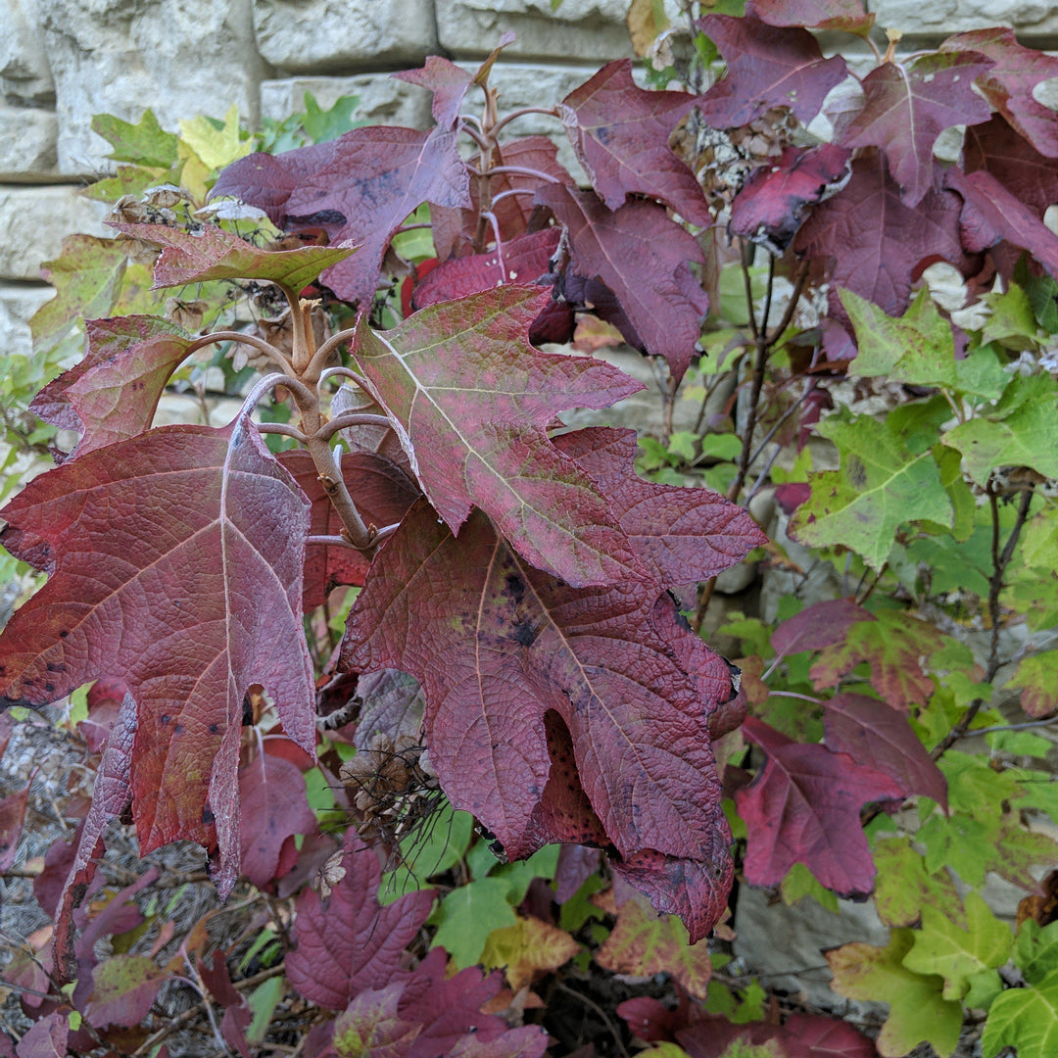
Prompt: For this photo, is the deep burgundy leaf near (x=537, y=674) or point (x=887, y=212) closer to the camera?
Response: the deep burgundy leaf near (x=537, y=674)

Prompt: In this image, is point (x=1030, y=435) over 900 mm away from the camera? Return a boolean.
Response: false

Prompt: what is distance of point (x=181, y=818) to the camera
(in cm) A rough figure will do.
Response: 39 cm

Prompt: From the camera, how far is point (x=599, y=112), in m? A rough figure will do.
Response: 0.58 m

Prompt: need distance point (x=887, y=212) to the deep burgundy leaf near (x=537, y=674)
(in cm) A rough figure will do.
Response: 40 cm

